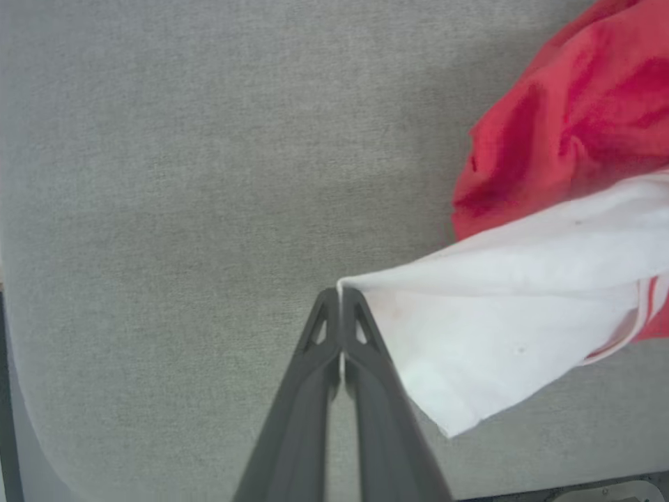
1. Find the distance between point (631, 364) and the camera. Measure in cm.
roughly 19.7 centimetres
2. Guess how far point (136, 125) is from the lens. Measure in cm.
roughly 22.3 centimetres
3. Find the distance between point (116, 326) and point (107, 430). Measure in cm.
roughly 6.7 centimetres
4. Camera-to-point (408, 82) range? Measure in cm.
roughly 20.7 centimetres
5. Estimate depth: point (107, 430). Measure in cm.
roughly 22.0 centimetres
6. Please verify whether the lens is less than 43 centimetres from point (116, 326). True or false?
true
